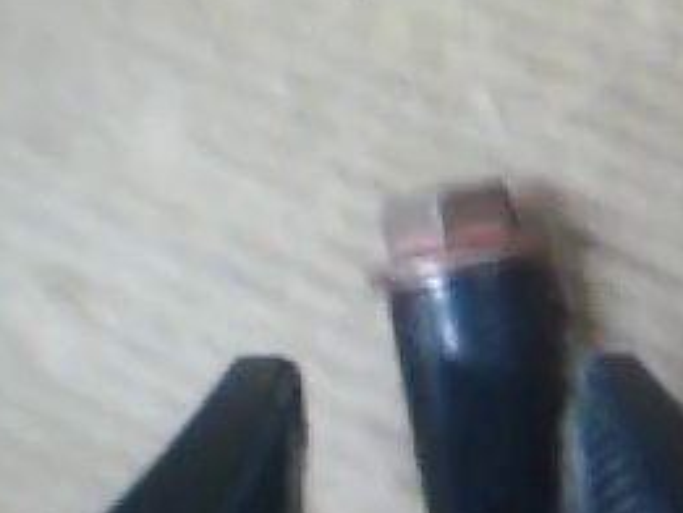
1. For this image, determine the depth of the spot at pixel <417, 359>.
0.138 metres
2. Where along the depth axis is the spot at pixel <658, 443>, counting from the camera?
0.098 metres
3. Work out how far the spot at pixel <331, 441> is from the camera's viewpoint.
0.158 metres
